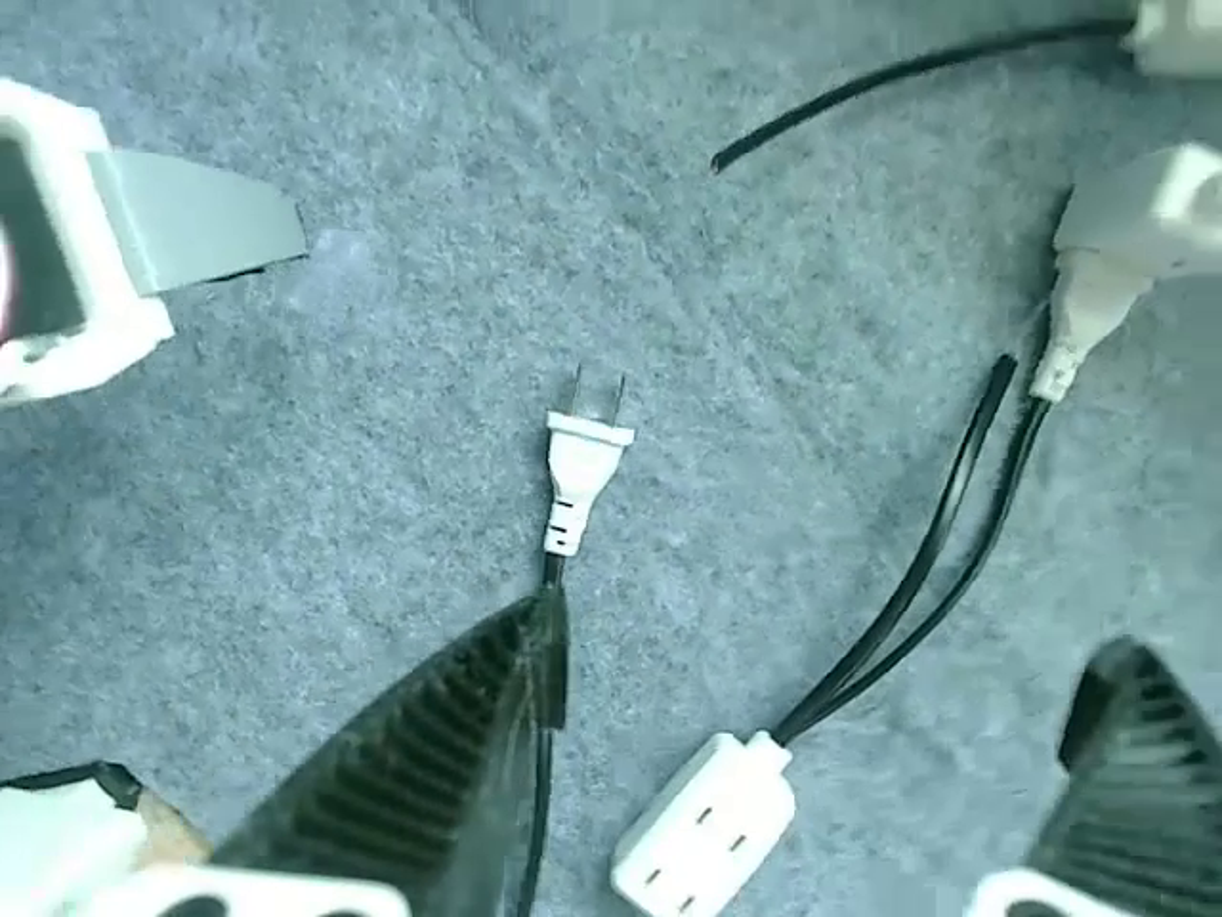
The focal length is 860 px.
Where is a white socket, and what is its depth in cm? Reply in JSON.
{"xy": [705, 837], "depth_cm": 25.3}
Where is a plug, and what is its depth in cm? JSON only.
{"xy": [583, 465], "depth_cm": 25.2}
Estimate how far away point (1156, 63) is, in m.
0.256
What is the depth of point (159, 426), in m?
0.259
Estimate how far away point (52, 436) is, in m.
0.257
